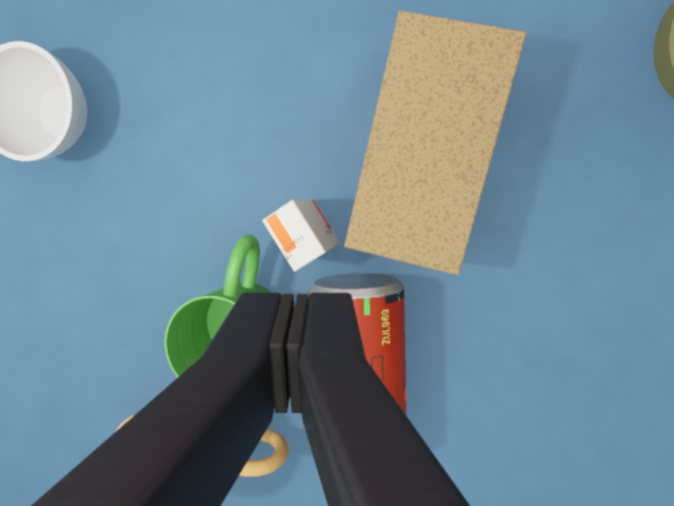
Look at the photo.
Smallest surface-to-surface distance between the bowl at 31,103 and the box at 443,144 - 217 mm
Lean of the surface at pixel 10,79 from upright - 26°
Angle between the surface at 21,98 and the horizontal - 53°
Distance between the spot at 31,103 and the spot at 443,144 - 332 mm
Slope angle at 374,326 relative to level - 26°
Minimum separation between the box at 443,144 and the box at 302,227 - 12 mm
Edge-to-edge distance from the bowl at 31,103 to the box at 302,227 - 166 mm
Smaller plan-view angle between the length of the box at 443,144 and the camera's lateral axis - 77°
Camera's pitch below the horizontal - 78°
